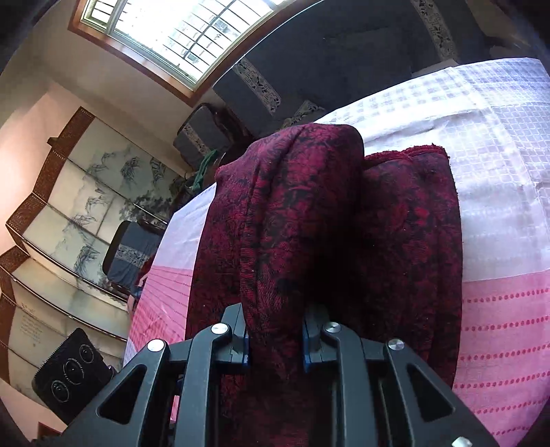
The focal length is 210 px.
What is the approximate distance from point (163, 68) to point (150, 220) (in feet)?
4.71

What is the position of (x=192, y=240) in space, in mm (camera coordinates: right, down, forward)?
(-190, 18, 462)

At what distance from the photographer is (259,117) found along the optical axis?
1.17 m

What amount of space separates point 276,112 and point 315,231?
121.8 cm

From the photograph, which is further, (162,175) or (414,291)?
(162,175)

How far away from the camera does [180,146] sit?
157.2 cm

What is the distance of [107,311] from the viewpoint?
5.094ft

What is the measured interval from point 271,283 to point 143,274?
5.319ft

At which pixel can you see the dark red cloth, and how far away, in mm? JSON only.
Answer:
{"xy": [309, 213], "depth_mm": 90}

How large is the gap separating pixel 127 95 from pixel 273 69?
141.8 centimetres

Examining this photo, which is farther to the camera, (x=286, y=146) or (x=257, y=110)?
(x=257, y=110)

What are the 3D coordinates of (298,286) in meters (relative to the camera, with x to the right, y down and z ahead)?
(0.010, 0.022, 0.085)

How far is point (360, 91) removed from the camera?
74.1cm

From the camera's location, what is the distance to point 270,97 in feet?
3.42

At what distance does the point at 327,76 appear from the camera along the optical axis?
79.4 cm

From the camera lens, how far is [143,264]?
144.6 cm

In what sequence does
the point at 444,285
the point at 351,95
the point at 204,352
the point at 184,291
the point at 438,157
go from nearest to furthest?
the point at 204,352 → the point at 444,285 → the point at 438,157 → the point at 184,291 → the point at 351,95

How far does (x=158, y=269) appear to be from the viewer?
1.910 feet
